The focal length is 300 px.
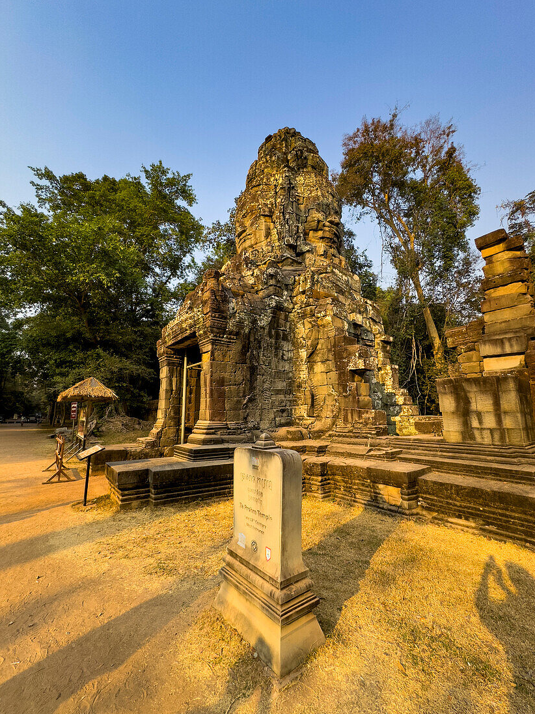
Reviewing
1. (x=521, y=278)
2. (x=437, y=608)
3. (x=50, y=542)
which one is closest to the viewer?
(x=437, y=608)

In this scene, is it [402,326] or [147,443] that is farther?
[402,326]

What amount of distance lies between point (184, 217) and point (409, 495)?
23.2m

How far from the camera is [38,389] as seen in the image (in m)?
27.9

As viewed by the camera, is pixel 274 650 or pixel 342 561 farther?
pixel 342 561

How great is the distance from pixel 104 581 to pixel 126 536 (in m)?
1.16

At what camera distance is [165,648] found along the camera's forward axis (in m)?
2.26

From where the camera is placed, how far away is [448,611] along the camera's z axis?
261 cm

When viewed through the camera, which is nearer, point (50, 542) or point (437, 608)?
point (437, 608)

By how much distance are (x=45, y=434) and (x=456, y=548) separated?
75.4 ft

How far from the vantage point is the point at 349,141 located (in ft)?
61.2

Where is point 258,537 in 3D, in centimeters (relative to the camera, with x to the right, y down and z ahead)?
(-8, 156, 258)

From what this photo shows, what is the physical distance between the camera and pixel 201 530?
4399 mm

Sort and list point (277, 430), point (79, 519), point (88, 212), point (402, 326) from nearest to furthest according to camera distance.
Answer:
point (79, 519)
point (277, 430)
point (402, 326)
point (88, 212)

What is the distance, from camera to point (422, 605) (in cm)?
269

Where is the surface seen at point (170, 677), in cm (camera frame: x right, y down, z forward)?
(-66, 216, 201)

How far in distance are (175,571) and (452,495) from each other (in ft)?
13.1

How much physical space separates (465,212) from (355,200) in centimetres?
620

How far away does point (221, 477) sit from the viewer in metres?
6.12

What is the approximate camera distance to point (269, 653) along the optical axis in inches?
82.5

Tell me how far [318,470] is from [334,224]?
32.4ft

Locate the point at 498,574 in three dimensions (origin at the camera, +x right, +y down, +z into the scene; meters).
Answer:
(2.43, 2.29, 3.15)

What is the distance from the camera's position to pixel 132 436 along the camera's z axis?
14.2 metres
